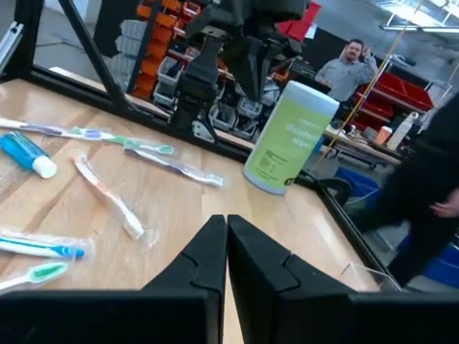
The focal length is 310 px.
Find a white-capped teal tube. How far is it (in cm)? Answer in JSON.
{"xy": [20, 148], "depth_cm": 40.1}
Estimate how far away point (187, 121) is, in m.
0.70
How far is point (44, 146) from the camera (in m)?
0.46
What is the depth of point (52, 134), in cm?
49.2
